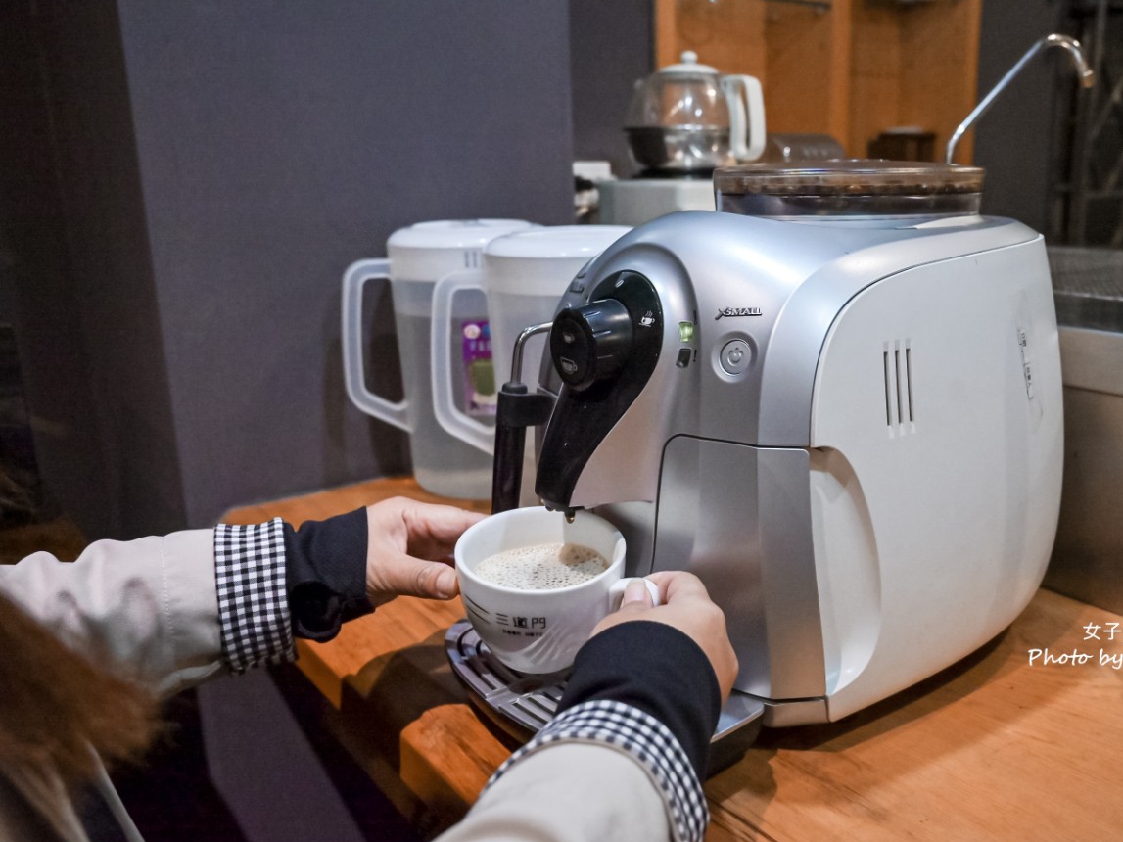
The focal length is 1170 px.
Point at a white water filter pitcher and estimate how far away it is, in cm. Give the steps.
Location: (413, 349)
Edge pixels: (422, 224), (444, 494)
Apparent size = √((444 - 422)² + (494 - 224)²) = 271 px
Physical size ≈ 24.9 cm
Depth = focal length × physical size / apparent size = 1170 × 24.9 / 271 = 107.5 cm
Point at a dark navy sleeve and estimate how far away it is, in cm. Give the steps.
Location: (651, 681)
Edge pixels: (585, 644), (719, 719)
Apparent size = √((719 - 585)² + (719 - 644)²) = 154 px
Physical size ≈ 7.8 cm
Depth = focal length × physical size / apparent size = 1170 × 7.8 / 154 = 59.3 cm
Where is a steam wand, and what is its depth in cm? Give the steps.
Location: (516, 426)
Edge pixels: (500, 511), (535, 323)
Apparent size = √((535 - 500)² + (511 - 323)²) = 191 px
Physical size ≈ 12.0 cm
Depth = focal length × physical size / apparent size = 1170 × 12.0 / 191 = 73.5 cm
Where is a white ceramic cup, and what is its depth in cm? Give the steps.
Location: (540, 609)
Edge pixels: (473, 625), (624, 543)
Apparent size = √((624 - 473)² + (625 - 543)²) = 172 px
Physical size ≈ 9.9 cm
Depth = focal length × physical size / apparent size = 1170 × 9.9 / 172 = 67.3 cm
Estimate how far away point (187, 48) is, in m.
0.96
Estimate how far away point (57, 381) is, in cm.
105.3
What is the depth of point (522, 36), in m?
1.18
